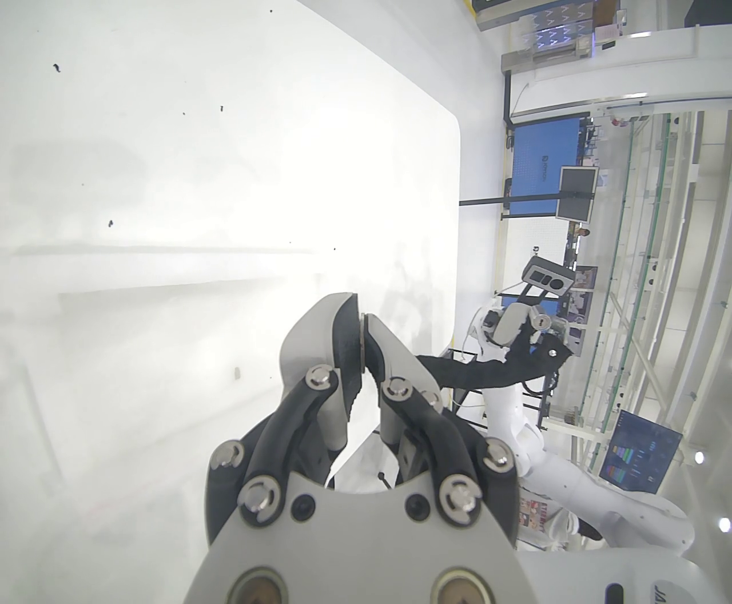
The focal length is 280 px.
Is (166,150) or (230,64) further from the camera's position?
(230,64)

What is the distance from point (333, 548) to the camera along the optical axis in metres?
0.051

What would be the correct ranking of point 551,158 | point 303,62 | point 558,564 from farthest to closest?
point 551,158, point 558,564, point 303,62

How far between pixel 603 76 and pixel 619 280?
308.6 cm

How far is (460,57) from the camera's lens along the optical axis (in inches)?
94.65

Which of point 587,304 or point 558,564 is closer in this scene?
point 558,564

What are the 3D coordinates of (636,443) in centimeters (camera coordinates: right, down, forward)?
(345.9, 162.3, 314.9)

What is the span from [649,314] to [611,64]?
3.725 m

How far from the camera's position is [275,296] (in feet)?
0.934

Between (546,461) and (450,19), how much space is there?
331.2 cm

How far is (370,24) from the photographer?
1447 millimetres

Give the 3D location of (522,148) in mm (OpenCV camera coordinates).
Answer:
(2328, -2397, 3800)

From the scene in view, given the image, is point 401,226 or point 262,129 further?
point 401,226

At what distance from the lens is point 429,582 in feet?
0.152

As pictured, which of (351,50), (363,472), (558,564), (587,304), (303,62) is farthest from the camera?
(587,304)

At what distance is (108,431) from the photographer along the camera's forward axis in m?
0.179

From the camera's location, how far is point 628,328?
4379mm

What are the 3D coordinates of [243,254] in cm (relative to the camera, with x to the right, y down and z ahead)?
(-11.0, -5.6, 25.2)

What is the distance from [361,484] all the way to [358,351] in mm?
2345

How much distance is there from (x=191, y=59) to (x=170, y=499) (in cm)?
35.9

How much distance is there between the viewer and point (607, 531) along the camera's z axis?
47.7 cm

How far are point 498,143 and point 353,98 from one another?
4.326 metres

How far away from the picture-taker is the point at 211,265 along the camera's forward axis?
229mm
